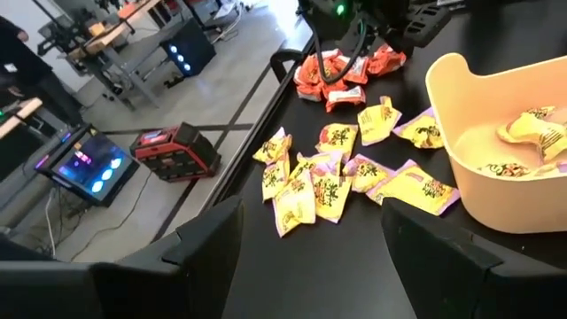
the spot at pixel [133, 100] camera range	366 centimetres
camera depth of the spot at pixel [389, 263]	32 centimetres
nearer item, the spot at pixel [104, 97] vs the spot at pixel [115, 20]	the spot at pixel [115, 20]
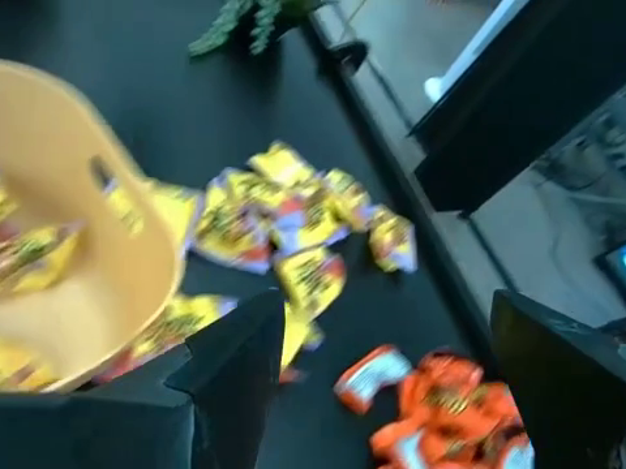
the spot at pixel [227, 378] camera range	7 centimetres
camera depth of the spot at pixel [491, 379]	45 centimetres
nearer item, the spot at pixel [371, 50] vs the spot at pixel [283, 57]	the spot at pixel [283, 57]
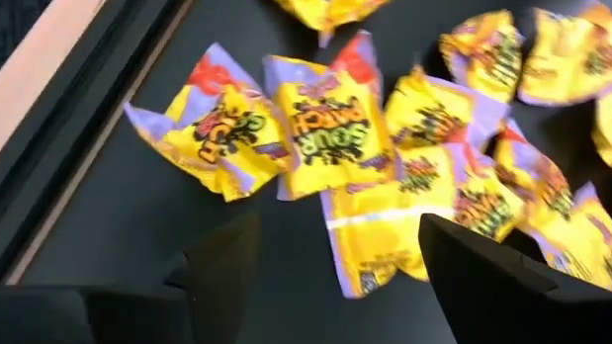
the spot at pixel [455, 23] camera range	22 centimetres
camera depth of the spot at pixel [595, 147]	24 centimetres
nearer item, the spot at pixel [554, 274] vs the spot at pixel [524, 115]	the spot at pixel [554, 274]
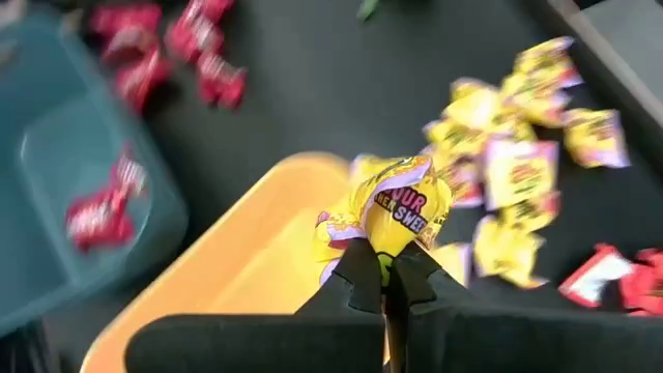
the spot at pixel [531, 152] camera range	37 centimetres
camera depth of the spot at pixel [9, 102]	42 centimetres
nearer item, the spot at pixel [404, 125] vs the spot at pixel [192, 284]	the spot at pixel [192, 284]
